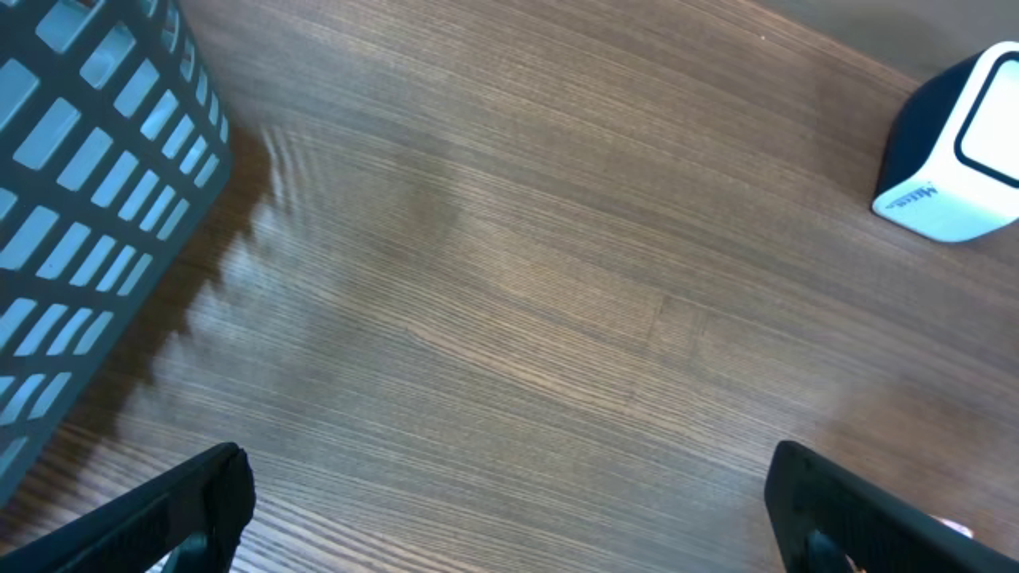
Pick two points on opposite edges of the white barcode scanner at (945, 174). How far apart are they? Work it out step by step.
True span ≈ 13.0 cm
Edge pixels: (945, 74), (945, 241)
Span in pixels = 241 − 74 = 167 px
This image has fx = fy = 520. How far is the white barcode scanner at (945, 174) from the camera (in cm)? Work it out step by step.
Distance = focal length × true span ÷ span in pixels = 520 × 13.0 ÷ 167 = 40.5 cm
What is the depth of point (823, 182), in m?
0.42
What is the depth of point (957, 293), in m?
0.42
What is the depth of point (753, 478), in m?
0.37
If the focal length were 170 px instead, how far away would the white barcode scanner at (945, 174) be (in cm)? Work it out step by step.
Distance = focal length × true span ÷ span in pixels = 170 × 13.0 ÷ 167 = 13.2 cm
